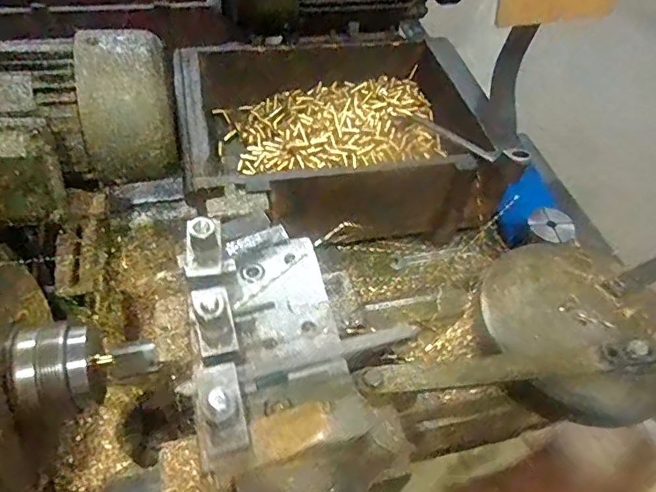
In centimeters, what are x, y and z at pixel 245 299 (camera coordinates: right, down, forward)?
(-6.6, 4.3, 41.9)

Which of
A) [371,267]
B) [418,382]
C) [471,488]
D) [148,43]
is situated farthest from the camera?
[371,267]

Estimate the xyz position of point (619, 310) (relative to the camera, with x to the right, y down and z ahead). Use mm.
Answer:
(282, 63, 503)

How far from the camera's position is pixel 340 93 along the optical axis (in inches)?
32.75

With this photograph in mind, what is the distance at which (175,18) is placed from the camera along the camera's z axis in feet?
2.53

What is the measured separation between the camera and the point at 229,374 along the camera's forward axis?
33.4 cm

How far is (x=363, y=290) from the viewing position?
687mm

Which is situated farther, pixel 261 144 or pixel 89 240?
pixel 261 144

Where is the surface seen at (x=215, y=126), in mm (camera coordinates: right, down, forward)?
(-179, -191, 829)

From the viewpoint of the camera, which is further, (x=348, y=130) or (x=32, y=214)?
(x=348, y=130)

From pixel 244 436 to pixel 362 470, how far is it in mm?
125

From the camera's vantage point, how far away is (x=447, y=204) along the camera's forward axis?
2.189ft

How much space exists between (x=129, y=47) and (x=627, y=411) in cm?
58.6

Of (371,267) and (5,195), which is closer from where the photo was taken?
(5,195)

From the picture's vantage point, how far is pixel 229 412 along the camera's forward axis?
12.13 inches

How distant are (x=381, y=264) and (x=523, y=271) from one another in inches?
8.61

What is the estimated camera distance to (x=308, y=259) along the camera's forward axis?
446mm

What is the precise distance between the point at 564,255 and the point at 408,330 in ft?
0.86

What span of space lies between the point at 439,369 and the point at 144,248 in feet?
1.48

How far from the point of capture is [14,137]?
49.2 centimetres

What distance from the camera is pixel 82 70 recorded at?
531 millimetres

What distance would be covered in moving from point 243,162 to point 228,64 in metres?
0.19

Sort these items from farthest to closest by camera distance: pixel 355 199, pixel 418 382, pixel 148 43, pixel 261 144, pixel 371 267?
pixel 261 144 → pixel 371 267 → pixel 355 199 → pixel 148 43 → pixel 418 382
